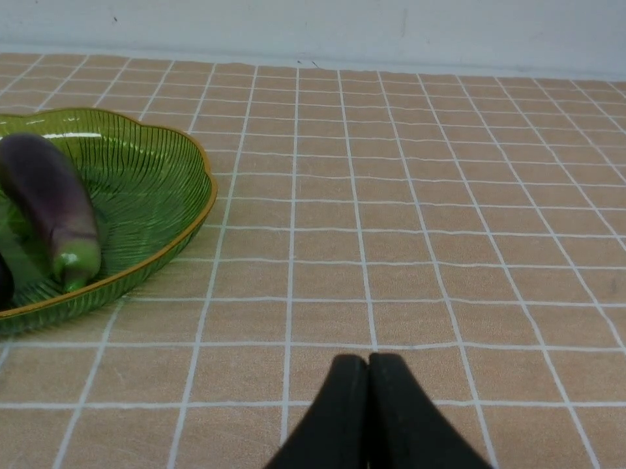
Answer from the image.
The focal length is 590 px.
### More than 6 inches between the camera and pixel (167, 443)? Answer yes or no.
Yes.

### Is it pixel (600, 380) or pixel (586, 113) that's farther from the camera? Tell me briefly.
Pixel (586, 113).

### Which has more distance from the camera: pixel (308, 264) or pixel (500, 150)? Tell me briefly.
I'd go with pixel (500, 150).

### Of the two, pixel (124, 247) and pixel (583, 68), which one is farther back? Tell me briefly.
My answer is pixel (583, 68).

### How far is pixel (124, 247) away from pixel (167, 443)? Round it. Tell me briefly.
roughly 6 inches

